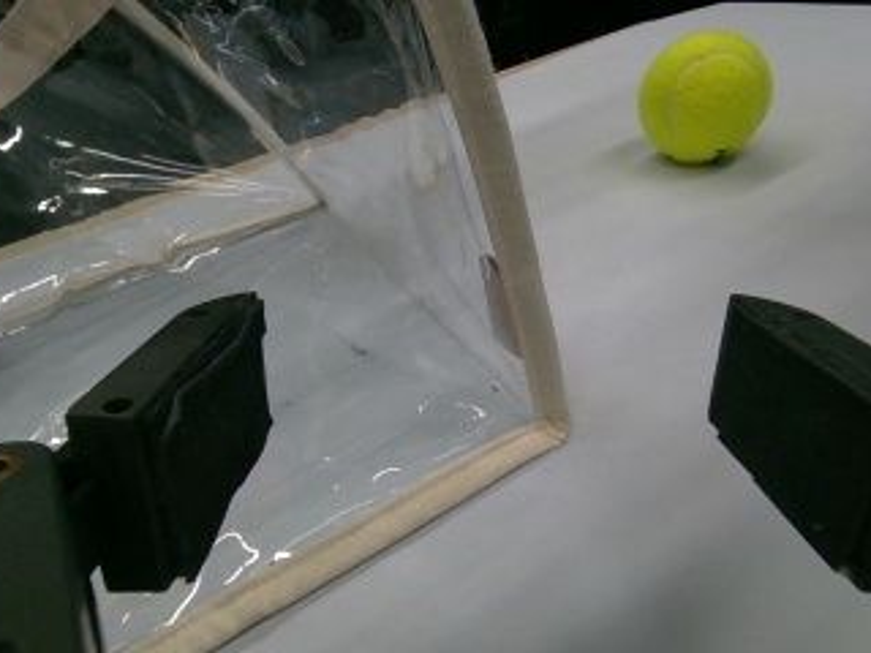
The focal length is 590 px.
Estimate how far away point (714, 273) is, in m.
0.247
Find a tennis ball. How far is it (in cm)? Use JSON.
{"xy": [706, 85], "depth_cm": 29.2}
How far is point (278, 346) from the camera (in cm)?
25.9
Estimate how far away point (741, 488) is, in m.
0.165
